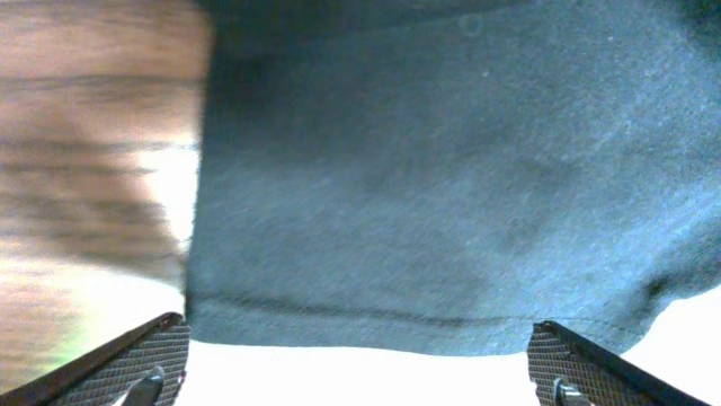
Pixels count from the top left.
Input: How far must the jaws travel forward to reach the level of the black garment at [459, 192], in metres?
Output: Ignoring sideways offset, the black garment at [459, 192] is ahead of the fingertips along the approach axis by 0.019 m.
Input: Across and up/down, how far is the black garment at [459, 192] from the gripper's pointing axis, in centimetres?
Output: The alignment correction needed for the black garment at [459, 192] in gripper coordinates is 2.7 cm to the right and 3.2 cm up.
